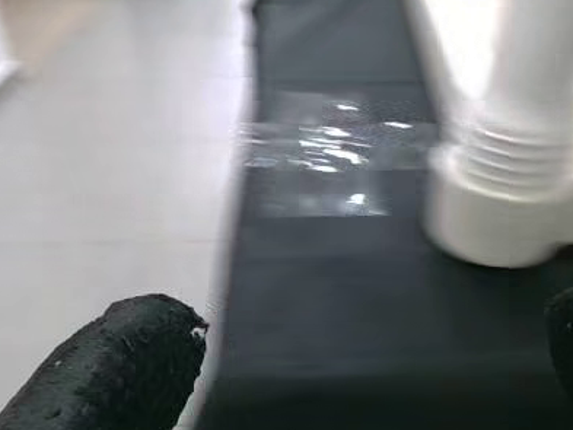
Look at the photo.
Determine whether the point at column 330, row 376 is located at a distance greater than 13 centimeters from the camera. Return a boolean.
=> True
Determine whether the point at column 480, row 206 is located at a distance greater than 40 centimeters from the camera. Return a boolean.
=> False
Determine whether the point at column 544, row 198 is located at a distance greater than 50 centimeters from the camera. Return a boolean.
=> False
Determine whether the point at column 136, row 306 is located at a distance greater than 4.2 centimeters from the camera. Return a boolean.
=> True
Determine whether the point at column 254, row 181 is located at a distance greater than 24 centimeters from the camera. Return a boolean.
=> True
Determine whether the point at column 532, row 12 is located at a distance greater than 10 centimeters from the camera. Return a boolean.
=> True
